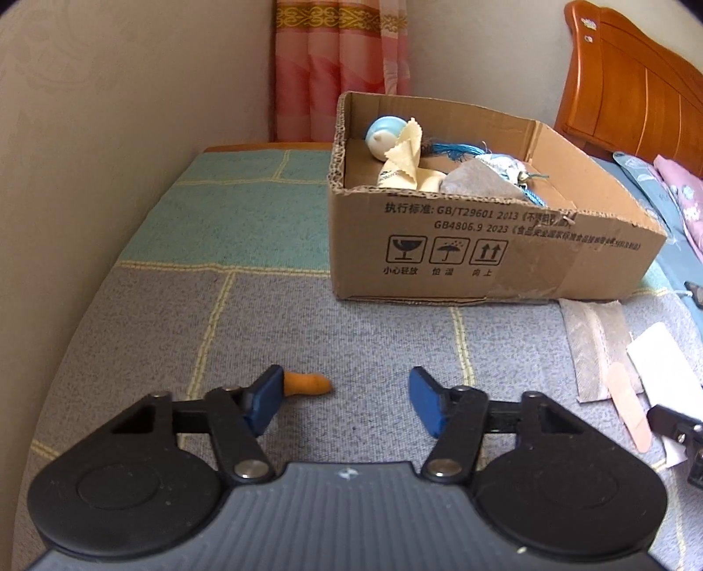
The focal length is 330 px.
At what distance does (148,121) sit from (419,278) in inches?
11.52

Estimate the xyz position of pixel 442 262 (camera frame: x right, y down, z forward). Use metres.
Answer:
(0.052, -0.018, 0.175)

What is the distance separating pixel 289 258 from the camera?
8.87 inches

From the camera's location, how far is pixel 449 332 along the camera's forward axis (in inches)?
7.33

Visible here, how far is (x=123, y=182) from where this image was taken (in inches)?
9.00

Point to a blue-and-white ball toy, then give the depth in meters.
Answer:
(382, 134), 0.272 meters

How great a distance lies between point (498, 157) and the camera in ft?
0.965

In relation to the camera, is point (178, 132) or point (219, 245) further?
point (178, 132)

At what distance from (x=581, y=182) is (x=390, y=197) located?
0.256 metres

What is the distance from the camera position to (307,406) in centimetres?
15.3

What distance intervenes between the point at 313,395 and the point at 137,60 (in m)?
0.322

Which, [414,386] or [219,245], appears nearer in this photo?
[414,386]

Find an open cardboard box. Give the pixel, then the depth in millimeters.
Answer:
(439, 228), 157 millimeters

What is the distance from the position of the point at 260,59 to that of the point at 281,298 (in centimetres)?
59.2

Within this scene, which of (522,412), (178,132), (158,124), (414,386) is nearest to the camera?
(522,412)

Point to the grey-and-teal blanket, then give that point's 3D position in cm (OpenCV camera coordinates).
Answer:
(351, 334), at (0.2, 2.2, 18.4)

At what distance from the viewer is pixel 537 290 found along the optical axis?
0.631ft

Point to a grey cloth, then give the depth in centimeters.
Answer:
(479,180), 24.6 centimeters

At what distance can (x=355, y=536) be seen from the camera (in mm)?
42

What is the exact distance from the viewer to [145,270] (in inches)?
8.34

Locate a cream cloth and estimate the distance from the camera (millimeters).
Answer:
(404, 153), 238 millimeters

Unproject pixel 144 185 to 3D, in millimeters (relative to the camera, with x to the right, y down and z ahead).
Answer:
(-198, -107, 262)
